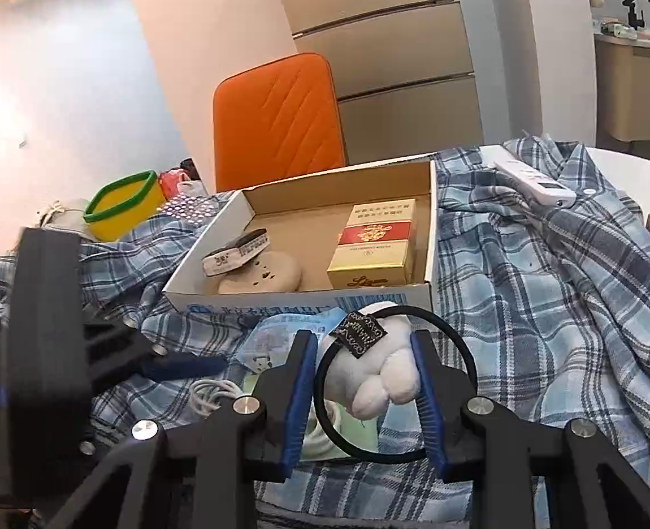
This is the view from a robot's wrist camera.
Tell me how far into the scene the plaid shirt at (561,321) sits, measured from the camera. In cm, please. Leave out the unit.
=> 18.8
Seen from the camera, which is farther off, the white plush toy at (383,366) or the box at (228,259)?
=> box
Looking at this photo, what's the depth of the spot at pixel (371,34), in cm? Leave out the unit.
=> 85.8
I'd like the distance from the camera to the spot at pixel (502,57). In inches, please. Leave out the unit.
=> 47.1
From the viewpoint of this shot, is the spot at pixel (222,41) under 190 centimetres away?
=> yes
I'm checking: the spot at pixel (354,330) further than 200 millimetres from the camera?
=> no
